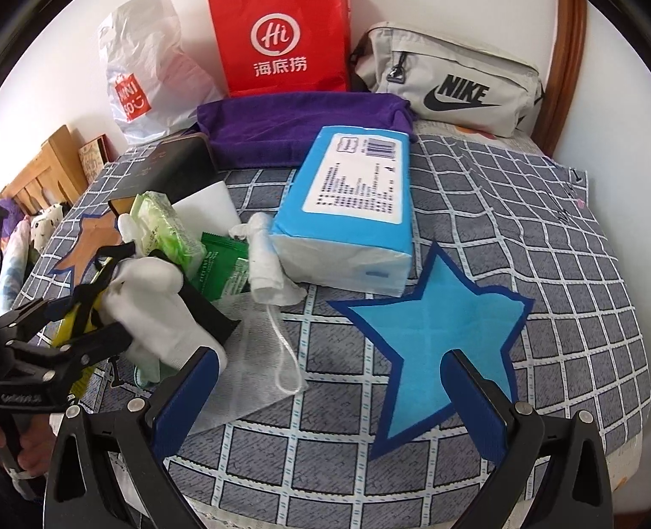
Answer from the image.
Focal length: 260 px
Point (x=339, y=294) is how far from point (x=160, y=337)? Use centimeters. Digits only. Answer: 12.7
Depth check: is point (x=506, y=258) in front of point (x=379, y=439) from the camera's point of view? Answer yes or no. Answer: no
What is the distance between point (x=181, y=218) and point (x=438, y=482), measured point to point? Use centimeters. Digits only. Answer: 27.6
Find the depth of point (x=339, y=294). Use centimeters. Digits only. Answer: 19.3
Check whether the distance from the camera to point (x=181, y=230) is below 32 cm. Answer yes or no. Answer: yes
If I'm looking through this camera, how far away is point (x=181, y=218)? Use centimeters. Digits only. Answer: 20.1
